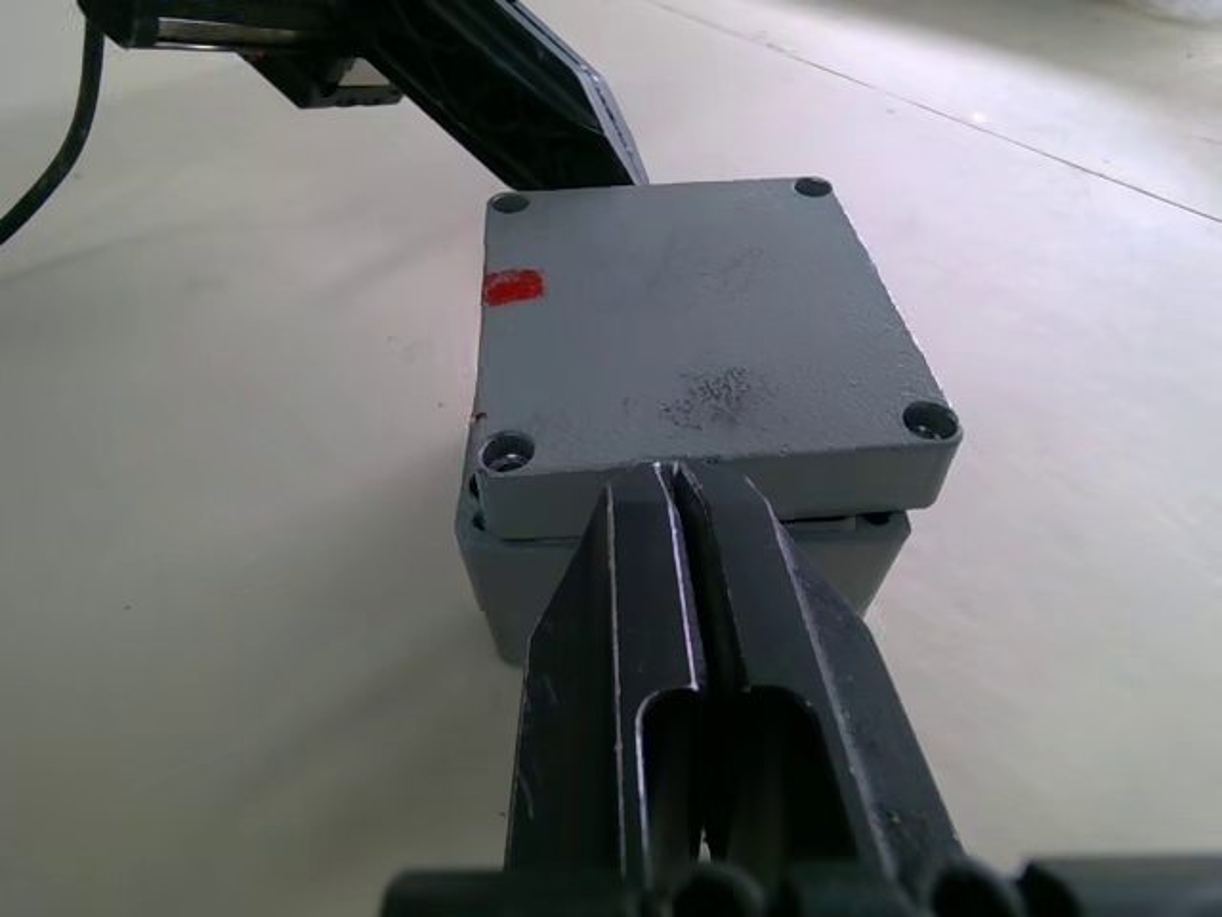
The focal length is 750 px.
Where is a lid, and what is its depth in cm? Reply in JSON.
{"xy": [695, 346], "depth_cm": 12.1}
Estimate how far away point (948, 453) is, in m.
0.107
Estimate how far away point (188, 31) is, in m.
0.132
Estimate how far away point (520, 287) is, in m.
0.132
